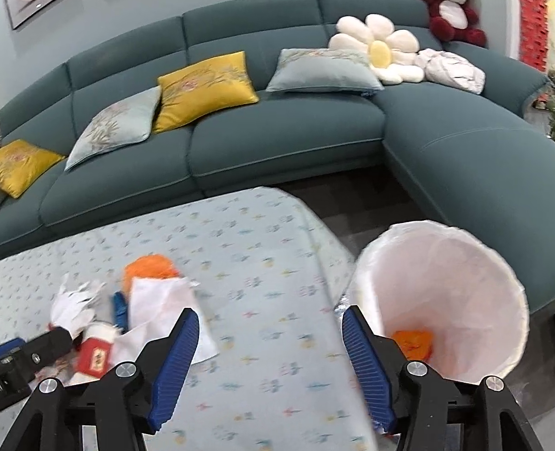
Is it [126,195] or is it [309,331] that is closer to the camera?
[309,331]

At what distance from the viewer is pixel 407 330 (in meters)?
0.47

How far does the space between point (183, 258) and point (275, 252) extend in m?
0.15

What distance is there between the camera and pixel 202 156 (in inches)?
35.44

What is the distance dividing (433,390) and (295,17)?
159.5cm

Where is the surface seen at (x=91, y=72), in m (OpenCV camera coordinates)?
(-1.002, -0.858, 1.145)

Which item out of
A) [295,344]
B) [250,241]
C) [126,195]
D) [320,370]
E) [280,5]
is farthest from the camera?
[280,5]

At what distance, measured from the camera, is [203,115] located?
3.382 ft

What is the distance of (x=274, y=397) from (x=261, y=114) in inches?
34.98

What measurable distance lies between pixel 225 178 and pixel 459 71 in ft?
4.08

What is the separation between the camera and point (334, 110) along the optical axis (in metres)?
0.92

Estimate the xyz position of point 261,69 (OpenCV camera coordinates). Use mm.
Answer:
(-72, -738, 1205)

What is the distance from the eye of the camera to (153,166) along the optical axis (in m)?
0.90

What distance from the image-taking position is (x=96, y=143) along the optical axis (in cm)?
94.5

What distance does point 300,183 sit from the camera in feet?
4.21

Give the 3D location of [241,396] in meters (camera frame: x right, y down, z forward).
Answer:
(-0.038, 0.187, 0.270)

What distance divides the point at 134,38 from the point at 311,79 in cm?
98.7

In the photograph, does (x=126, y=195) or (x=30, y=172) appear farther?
(x=30, y=172)

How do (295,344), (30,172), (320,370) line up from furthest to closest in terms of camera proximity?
(30,172) → (295,344) → (320,370)

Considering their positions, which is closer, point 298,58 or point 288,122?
point 288,122

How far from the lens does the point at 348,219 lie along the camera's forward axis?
1090 mm

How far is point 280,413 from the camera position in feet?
0.82

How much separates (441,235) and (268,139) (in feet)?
2.17
